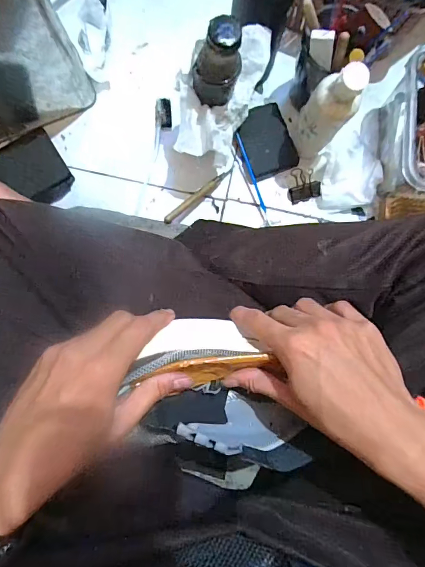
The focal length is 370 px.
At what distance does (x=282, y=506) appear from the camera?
0.34 m

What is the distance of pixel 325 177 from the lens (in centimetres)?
49.2

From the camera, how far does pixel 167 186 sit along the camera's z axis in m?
0.50

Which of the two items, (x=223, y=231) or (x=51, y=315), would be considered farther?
(x=223, y=231)

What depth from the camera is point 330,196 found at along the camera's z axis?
500 millimetres

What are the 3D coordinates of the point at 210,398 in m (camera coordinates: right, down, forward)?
(-0.002, 0.101, 0.326)

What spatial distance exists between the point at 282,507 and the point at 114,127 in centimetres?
49.7

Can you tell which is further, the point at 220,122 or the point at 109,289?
the point at 220,122

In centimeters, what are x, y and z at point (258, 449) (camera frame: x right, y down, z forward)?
(3.8, 13.7, 30.6)

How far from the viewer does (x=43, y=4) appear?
347 millimetres

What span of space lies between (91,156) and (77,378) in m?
0.37

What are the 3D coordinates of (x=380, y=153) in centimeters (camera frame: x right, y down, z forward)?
(23.1, -17.9, 51.0)

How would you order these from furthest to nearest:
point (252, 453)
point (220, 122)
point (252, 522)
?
point (220, 122)
point (252, 522)
point (252, 453)

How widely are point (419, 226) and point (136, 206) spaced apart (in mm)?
337

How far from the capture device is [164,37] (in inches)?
20.25

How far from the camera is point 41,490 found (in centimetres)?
22.9

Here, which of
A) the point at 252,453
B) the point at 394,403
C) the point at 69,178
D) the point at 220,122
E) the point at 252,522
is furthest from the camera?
the point at 69,178

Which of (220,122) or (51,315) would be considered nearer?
(51,315)

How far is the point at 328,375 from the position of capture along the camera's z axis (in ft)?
0.83

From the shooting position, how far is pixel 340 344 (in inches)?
10.38

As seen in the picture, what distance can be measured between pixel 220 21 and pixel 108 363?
1.049ft

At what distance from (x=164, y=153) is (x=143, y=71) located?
12.2 centimetres

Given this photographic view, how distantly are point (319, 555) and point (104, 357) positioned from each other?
0.842 ft
